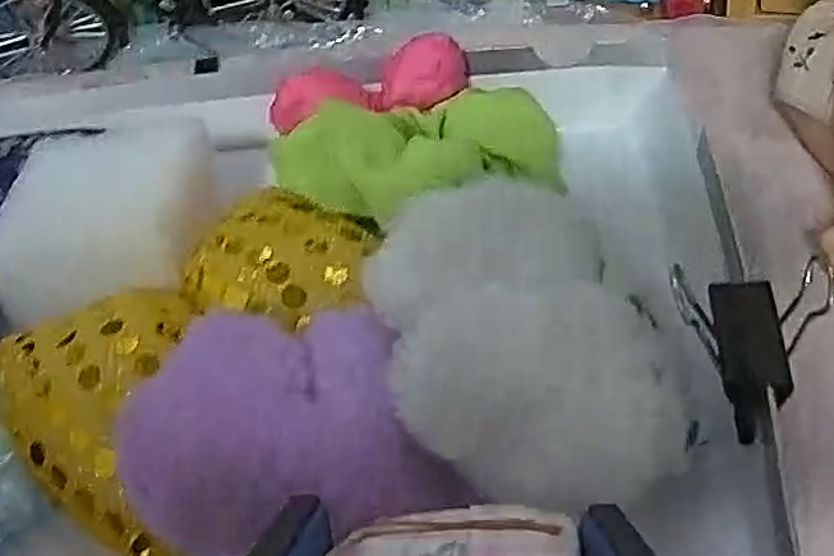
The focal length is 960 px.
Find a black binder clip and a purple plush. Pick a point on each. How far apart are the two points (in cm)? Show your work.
Black binder clip: pixel (751, 339), depth ≈ 20.6 cm
Purple plush: pixel (254, 414), depth ≈ 19.3 cm
Gap across the image ≈ 10.8 cm
Depth gap = 20.6 - 19.3 = 1.3 cm
Straight-line distance = sqrt(gap across the image^2 + depth gap^2) = sqrt(10.8^2 + 1.3^2) = 10.9 cm
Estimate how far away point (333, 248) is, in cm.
23.1
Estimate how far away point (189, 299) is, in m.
0.236
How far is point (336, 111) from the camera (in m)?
0.254
